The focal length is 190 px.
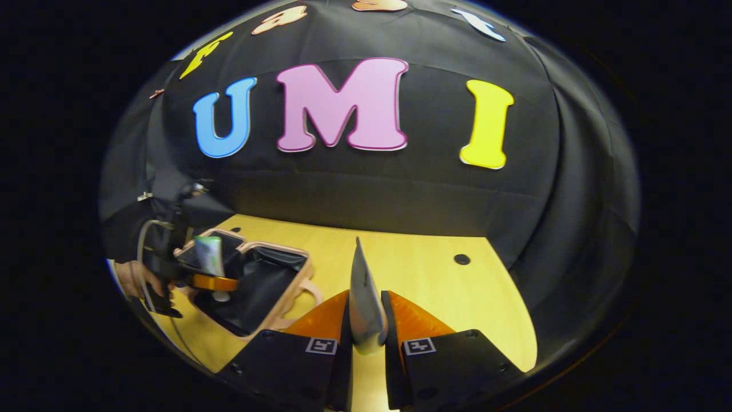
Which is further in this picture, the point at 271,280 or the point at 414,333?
the point at 271,280

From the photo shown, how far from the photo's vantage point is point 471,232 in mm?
599

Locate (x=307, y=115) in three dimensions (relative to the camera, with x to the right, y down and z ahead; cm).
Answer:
(-15.8, -29.2, 41.1)

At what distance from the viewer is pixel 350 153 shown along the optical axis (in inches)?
18.74

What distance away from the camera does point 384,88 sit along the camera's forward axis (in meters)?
0.364

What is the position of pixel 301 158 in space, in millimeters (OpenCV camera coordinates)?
(-188, -175, 489)

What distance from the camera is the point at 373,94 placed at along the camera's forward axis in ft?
1.227

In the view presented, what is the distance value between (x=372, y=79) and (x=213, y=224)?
919 millimetres

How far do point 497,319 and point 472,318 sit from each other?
73mm

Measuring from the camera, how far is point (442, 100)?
0.372 m

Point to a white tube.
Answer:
[363, 297]

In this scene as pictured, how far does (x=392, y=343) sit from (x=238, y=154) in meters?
0.682

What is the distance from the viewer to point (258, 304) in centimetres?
31.1

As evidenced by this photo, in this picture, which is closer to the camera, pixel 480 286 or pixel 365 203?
pixel 480 286

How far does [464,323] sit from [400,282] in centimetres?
20.5

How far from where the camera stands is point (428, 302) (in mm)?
360

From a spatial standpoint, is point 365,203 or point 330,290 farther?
point 365,203

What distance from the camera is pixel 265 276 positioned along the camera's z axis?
0.408 meters
